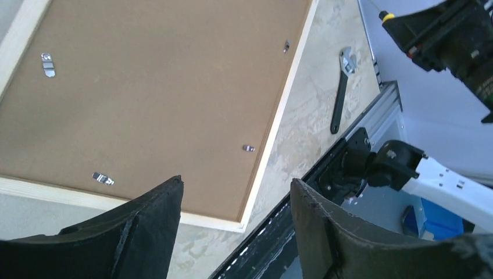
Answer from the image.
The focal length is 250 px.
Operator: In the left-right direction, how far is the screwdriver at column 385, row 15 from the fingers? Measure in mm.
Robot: right: 231 millimetres
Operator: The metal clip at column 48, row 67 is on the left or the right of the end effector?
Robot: left
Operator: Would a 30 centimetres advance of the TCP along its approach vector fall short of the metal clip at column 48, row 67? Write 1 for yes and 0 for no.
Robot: 0
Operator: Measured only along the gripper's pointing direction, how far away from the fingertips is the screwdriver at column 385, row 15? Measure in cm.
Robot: 34.2 centimetres
